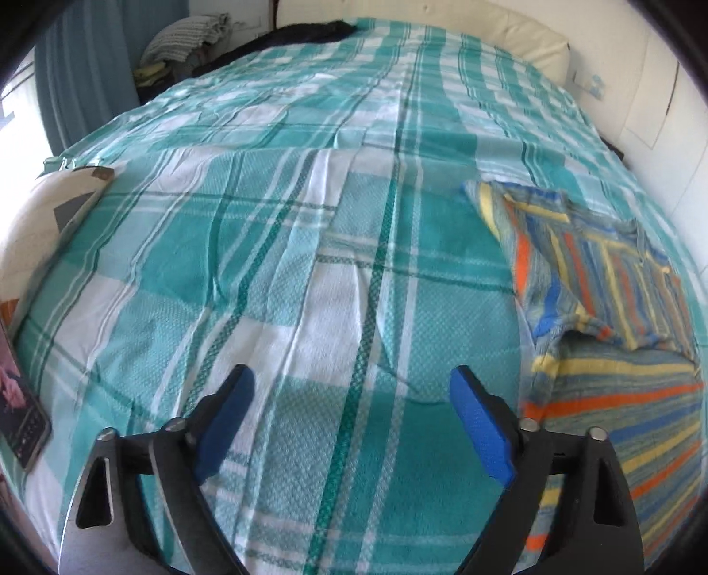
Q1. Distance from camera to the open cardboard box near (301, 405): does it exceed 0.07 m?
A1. Open cardboard box not visible

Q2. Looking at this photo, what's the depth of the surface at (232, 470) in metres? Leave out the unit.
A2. 0.098

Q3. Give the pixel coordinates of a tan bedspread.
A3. Not found

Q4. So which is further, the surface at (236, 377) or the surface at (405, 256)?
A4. surface at (405, 256)

